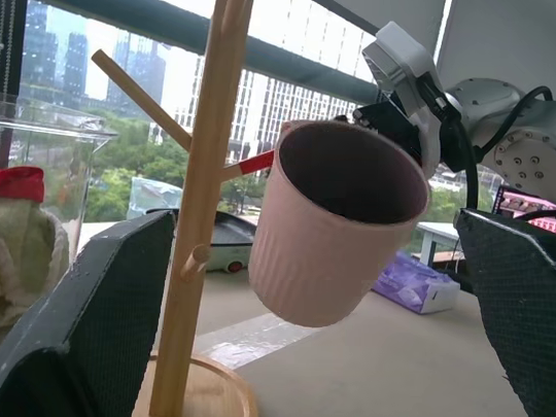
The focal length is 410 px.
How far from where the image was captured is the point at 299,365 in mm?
358

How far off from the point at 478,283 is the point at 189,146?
0.173 metres

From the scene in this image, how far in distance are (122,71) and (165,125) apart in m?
0.037

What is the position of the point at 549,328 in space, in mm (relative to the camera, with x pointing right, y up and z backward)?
(45, -20, -67)

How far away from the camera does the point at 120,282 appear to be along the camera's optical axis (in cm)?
7.0

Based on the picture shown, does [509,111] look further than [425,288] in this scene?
No

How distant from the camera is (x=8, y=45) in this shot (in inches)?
21.15

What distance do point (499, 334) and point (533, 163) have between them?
278 mm

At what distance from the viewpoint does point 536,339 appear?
7.0cm

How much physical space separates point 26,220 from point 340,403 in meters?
0.269

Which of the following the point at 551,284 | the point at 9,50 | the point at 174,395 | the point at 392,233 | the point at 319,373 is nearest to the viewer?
the point at 551,284

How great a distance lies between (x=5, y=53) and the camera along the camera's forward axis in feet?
1.759

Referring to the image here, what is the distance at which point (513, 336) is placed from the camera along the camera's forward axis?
0.254ft

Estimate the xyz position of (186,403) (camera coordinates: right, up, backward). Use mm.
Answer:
(-57, -122, -255)

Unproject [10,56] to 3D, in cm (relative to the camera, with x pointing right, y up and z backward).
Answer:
(-36.2, 20.7, -54.0)

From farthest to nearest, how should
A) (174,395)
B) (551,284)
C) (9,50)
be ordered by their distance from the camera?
(9,50)
(174,395)
(551,284)

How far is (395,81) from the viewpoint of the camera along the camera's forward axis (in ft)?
0.830

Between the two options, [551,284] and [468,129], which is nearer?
[551,284]

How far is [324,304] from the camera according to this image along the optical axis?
0.693 feet

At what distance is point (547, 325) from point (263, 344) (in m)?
0.334

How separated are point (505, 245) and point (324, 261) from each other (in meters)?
0.106

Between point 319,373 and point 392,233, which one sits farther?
point 319,373

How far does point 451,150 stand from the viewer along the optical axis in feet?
0.940
